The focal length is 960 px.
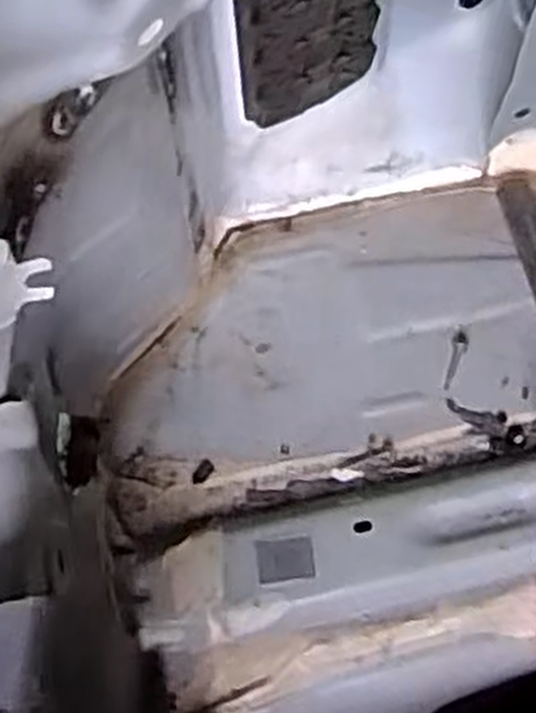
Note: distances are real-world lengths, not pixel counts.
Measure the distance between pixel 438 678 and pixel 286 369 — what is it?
0.729 ft

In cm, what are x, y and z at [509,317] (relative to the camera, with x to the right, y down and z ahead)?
(16.9, -2.8, 66.7)

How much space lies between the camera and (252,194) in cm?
68.4

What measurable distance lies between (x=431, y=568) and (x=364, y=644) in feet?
0.20

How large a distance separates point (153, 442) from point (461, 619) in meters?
0.23

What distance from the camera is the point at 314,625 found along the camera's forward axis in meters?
0.60

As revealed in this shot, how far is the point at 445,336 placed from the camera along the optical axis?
0.66 meters

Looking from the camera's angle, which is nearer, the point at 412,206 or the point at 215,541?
the point at 215,541

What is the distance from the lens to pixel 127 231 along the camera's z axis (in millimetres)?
517

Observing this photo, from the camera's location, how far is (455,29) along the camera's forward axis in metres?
0.70

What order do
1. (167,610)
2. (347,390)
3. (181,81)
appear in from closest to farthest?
(181,81) → (167,610) → (347,390)

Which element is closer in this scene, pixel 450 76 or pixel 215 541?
pixel 215 541

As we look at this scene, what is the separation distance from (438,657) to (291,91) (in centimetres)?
37.2

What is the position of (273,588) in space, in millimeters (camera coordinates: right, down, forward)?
(3, 142, 595)

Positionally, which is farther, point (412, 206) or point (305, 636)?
point (412, 206)

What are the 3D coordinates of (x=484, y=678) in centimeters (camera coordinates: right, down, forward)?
(14.1, 20.9, 63.5)

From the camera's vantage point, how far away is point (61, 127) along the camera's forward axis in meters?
0.37

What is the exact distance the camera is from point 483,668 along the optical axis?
626 mm

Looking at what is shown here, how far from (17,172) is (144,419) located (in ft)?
1.00

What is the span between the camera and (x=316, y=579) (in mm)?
599

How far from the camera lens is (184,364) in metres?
0.66

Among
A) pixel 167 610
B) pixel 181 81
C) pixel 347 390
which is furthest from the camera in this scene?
pixel 347 390

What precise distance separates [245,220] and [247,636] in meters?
0.29
